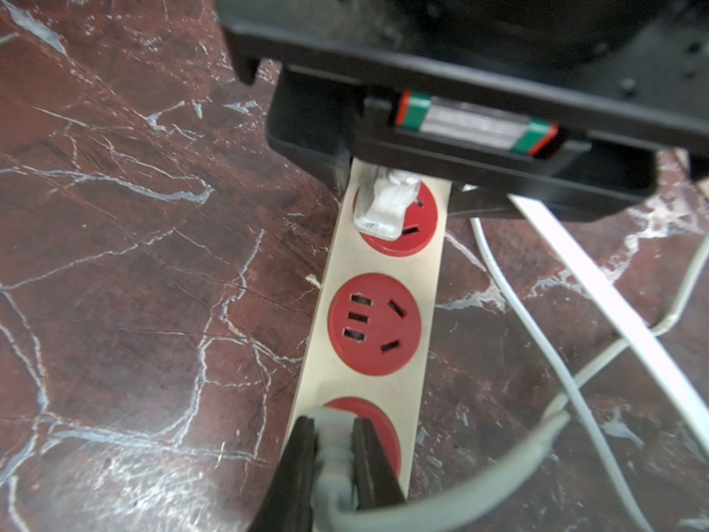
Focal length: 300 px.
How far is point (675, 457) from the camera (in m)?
0.162
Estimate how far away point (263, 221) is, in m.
0.150
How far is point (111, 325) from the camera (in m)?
0.129
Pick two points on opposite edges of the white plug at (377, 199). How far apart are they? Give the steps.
Real size ≈ 2.1 cm
Edge pixels: (357, 193), (407, 209)
Size in pixels = √((407 − 357)² + (209 − 193)²) = 52 px
